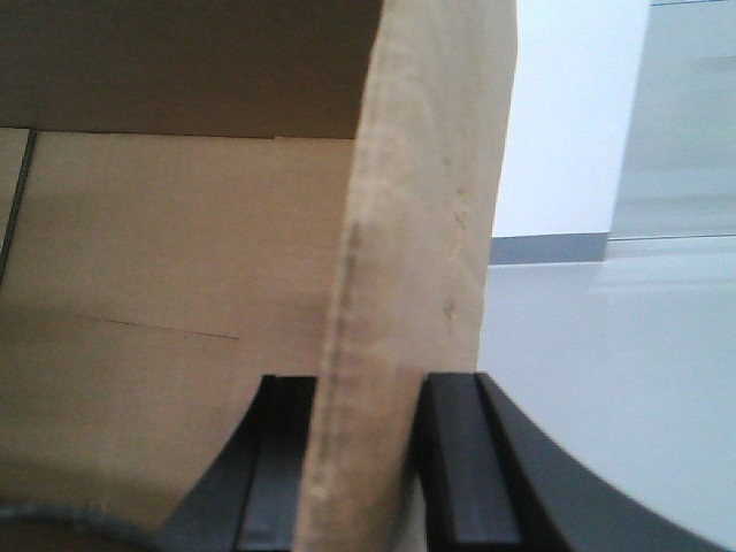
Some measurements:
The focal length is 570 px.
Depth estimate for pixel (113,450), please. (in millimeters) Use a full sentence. Measured from the camera, pixel (113,450) is 347mm away.
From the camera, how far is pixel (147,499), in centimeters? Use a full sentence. Looking through the camera, pixel (147,499) is about 33.3cm away.
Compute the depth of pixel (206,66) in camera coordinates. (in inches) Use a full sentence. Measured from the camera, pixel (206,66) is 10.9in away.
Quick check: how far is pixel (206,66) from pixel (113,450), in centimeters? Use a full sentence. The 3D distance between pixel (206,66) and pixel (113,450) comes to 23.3cm.
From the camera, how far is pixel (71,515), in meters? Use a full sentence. From the lens, pixel (71,515) is about 0.043m away.
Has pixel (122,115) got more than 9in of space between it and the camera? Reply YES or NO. YES.
